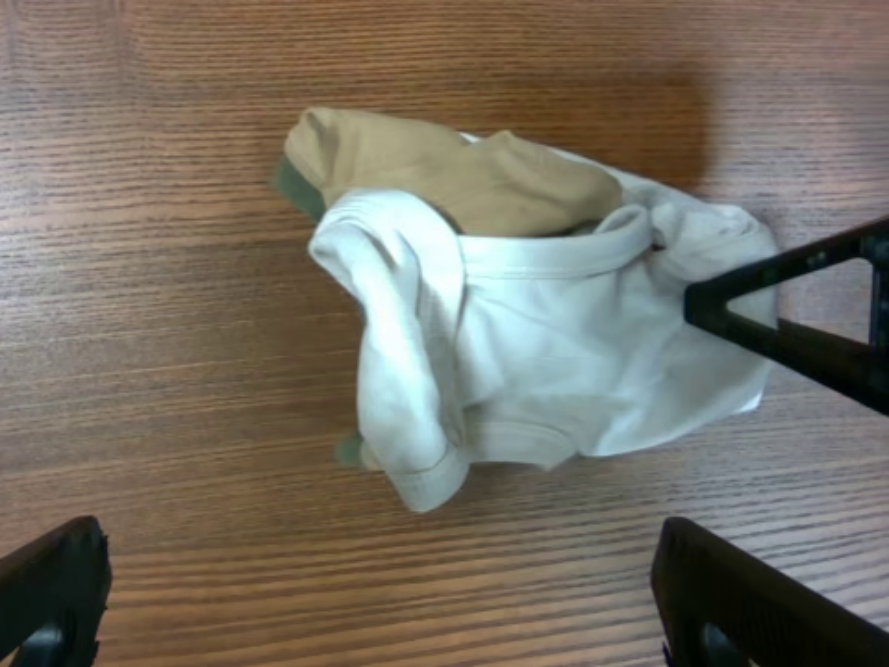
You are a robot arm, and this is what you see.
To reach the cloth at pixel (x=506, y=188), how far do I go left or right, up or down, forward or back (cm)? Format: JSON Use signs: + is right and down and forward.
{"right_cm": 4.3, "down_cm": -2.6, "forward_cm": 14.2}

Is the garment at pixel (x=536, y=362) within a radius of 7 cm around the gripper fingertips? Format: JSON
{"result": false}

